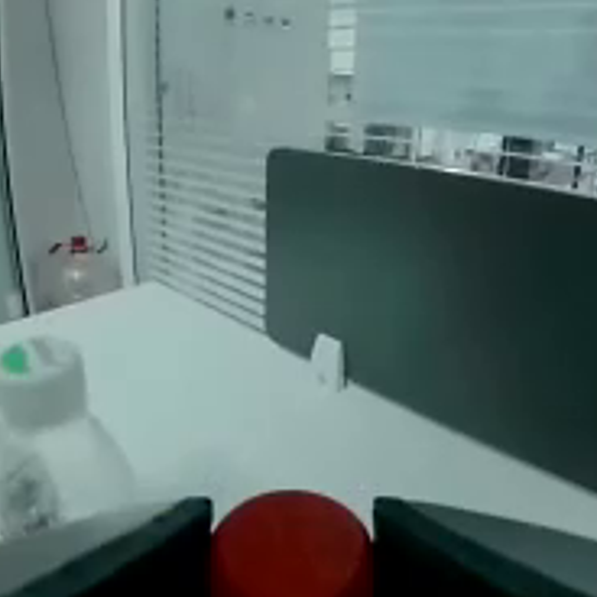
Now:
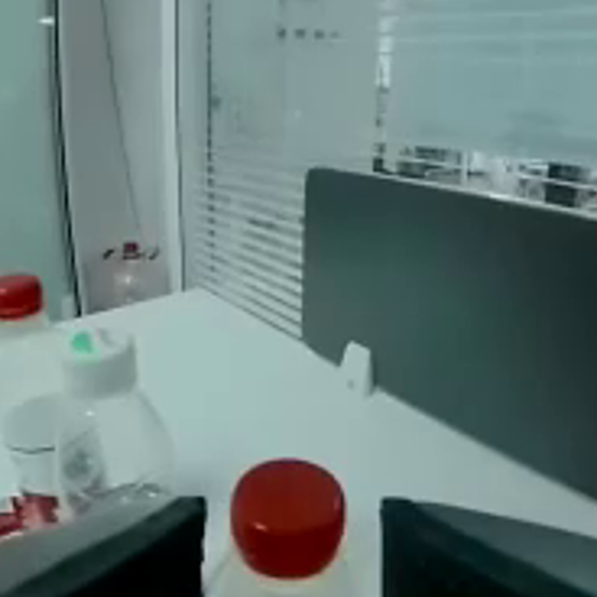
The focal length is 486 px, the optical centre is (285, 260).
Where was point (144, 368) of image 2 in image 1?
[92, 380]
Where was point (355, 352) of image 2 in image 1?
[325, 344]
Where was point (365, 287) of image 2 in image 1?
[333, 274]
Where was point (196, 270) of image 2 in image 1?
[148, 263]
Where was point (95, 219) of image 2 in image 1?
[40, 212]
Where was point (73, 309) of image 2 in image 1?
[19, 308]
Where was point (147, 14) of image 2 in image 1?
[91, 1]
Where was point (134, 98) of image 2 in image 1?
[78, 88]
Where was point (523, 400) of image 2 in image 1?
[506, 389]
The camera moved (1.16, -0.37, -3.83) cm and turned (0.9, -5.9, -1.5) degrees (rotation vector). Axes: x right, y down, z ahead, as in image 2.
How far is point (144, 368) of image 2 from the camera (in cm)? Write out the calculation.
In image 1: (92, 380)
Lens distortion: too large to triangulate
Depth by eye ≈ 60.4 cm
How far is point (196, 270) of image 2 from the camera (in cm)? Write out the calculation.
In image 1: (148, 263)
Lens distortion: small
With the camera's turn undone = (148, 263) rotated by (-0.9, 5.9, 1.5) degrees = (201, 268)
Shift in x = 201 − 196 = 5 px, too small to triangulate
Depth by eye ≈ 91.8 cm
